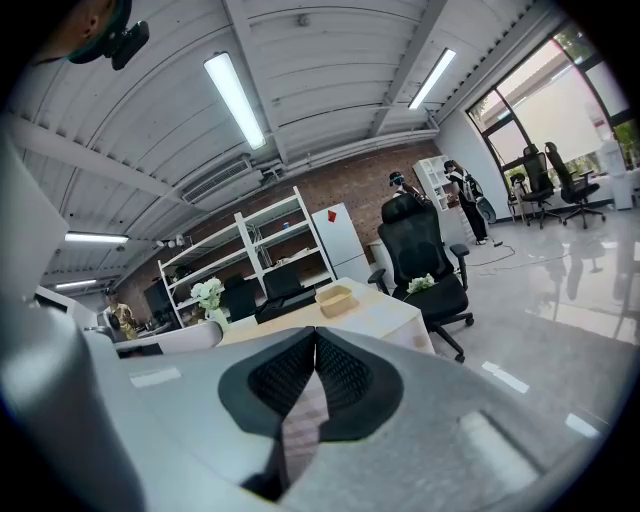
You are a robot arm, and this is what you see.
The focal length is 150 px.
**Question:** What's the straight distance from the point at (369, 151) over to the point at (406, 170) (metres)? Return JSON.
**Answer:** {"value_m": 0.9}

**Question:** Of the point at (319, 307) and the point at (288, 164), which is a longer way from the camera? Return JSON.
**Answer:** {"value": "point at (288, 164)"}

**Question:** So how far away from us is the point at (185, 231) in this picture (metres)? Return JSON.
**Answer:** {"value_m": 2.7}

**Question:** Compute the depth of the point at (310, 147) in camera coordinates. In metres, please. Return JSON.
**Answer:** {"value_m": 2.5}

**Question:** How much distance lies between the point at (288, 164) and the point at (319, 307), point to point (metres)? Return JSON.
**Answer:** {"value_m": 2.7}

